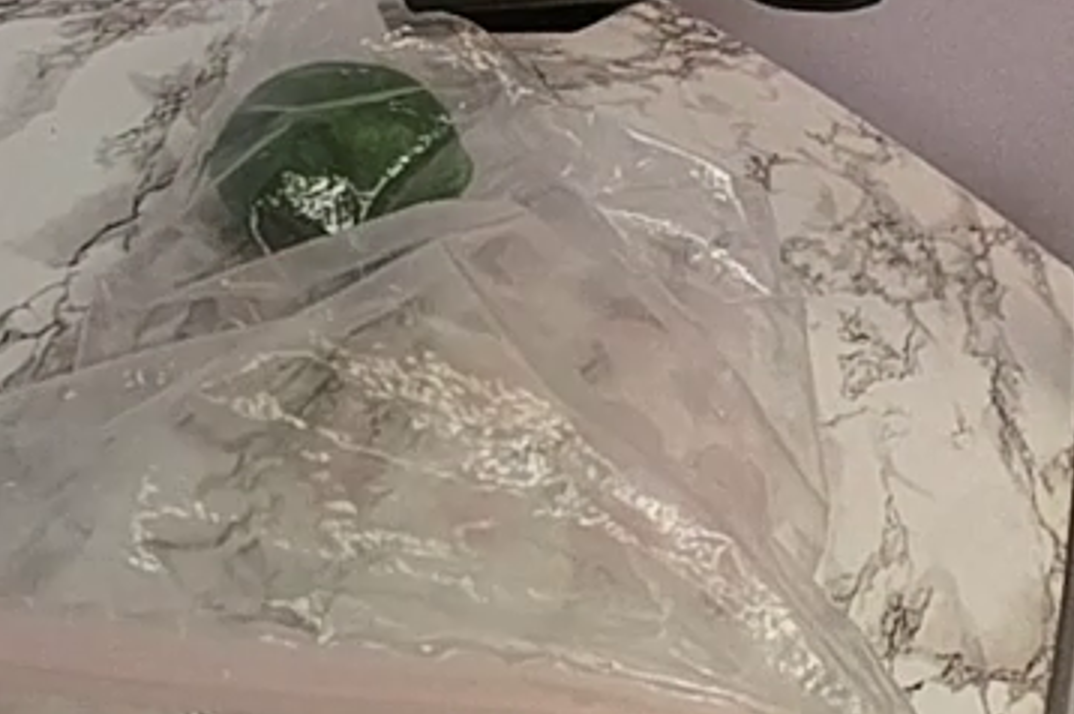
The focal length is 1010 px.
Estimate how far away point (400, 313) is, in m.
0.323
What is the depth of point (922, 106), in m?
0.622
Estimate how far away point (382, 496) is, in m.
0.277
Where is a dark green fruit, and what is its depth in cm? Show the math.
Pixel: (337, 145)
Edge pixels: (210, 182), (446, 110)
Size in pixels = √((446 − 210)² + (182 − 110)²) = 247 px
Physical size ≈ 7.9 cm
Depth = focal length × physical size / size in pixels = 1010 × 7.9 / 247 = 32.3 cm
